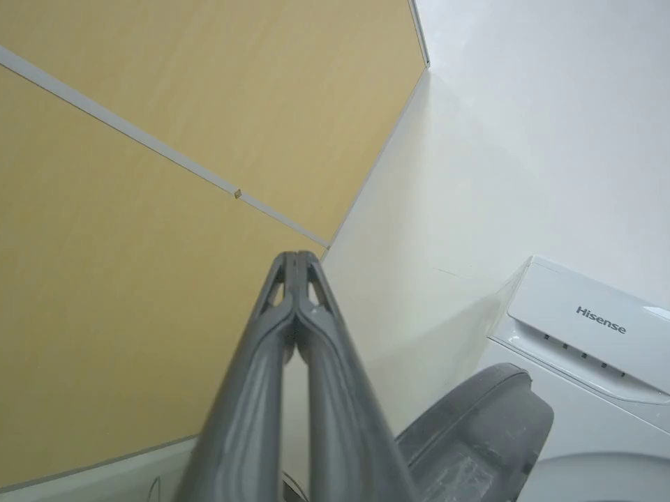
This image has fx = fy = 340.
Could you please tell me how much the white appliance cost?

I'm sorry, but I can't tell its price from the photo.

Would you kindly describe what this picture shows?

The picture shows a tilted view of a room with a yellowish panelled surface, plain white surfaces, a white Hisense appliance and a grey plastic container, with the gripper's grey fingers in the foreground.

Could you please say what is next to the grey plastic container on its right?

A white appliance is next to the grey plastic container.

Compute the depth of the point at pixel (33, 244) in camera coordinates.

approx. 45.1 centimetres

